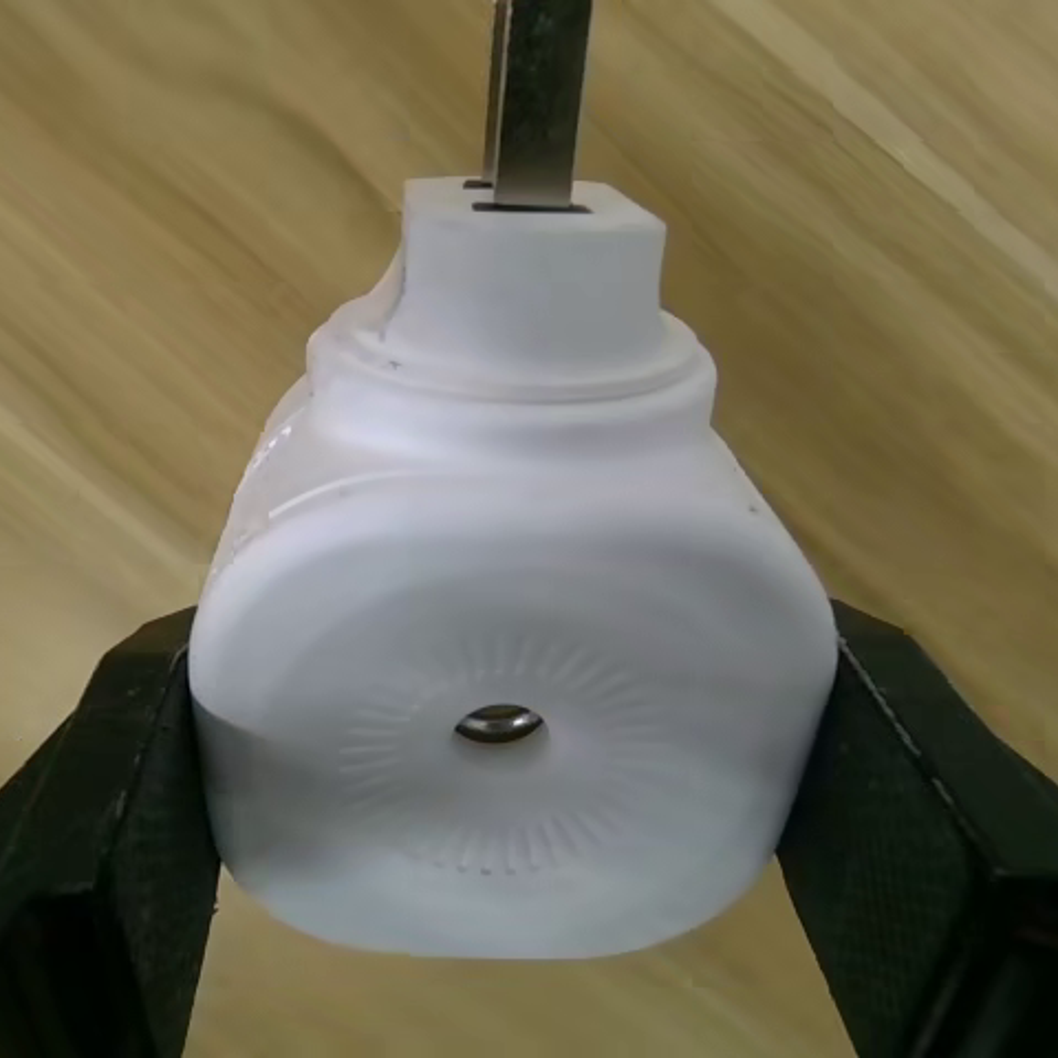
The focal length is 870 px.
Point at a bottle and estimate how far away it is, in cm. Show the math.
Location: (514, 640)
Endpoints: (215, 561), (816, 578)
Apparent size = sqrt((816 - 215)^2 + (578 - 561)^2) = 601 px
Real size ≈ 4.9 cm
Distance = focal length * real size / apparent size = 870 * 4.9 / 601 = 7.1 cm
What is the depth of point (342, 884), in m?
0.081
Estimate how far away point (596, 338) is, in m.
0.067
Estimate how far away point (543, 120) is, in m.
0.069
